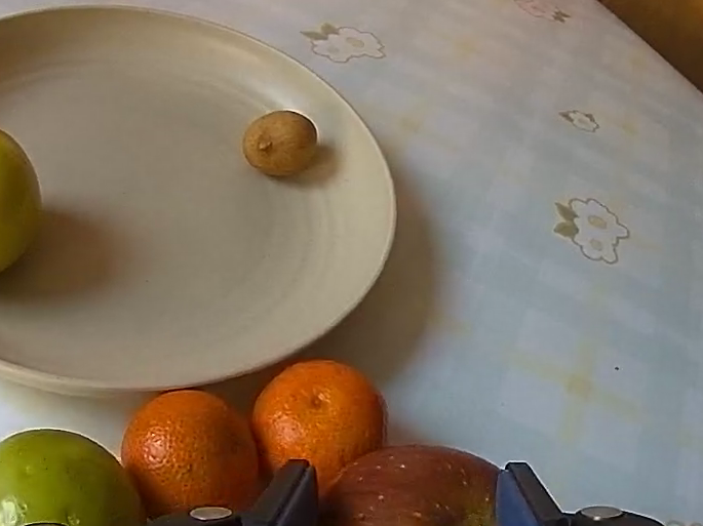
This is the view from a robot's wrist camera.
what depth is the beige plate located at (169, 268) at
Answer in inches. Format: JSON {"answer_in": 9.8}
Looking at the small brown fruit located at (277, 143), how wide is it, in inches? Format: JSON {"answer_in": 1.1}
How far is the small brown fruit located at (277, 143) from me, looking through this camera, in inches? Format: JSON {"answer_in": 11.0}
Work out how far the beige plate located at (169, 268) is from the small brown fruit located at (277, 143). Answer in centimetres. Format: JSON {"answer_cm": 6.5}
